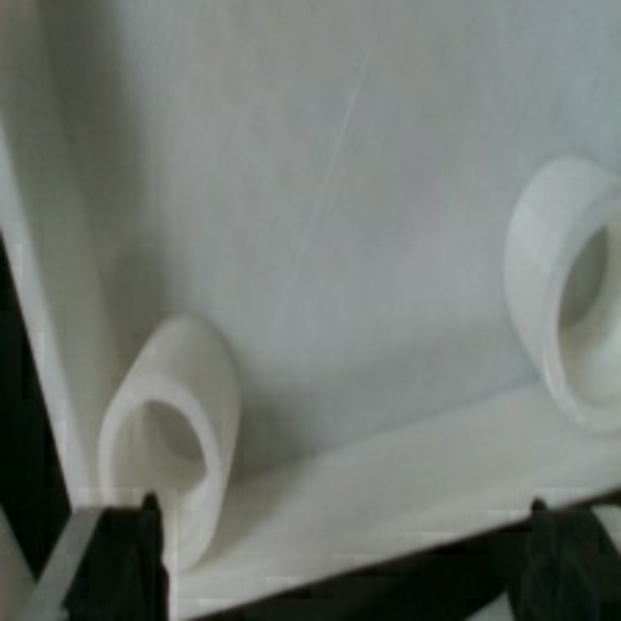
I'd like the distance from the camera to the spot at pixel 12,31. In cm, please. 10.3
Which one's nearer, the spot at pixel 572,242 or the spot at pixel 286,361? spot at pixel 572,242
Does the spot at pixel 456,492 lie beyond 20 cm of the camera? Write 1 for yes and 0 for no. 0
Taking depth into account, what's the distance between the spot at pixel 572,242 and the spot at pixel 12,31? In cm, please. 13.2
What's the range from the camera to the spot at pixel 447,467? In cm, please. 11.9
What's the distance from my viewpoint to the spot at pixel 153,442? In cm, please. 13.6
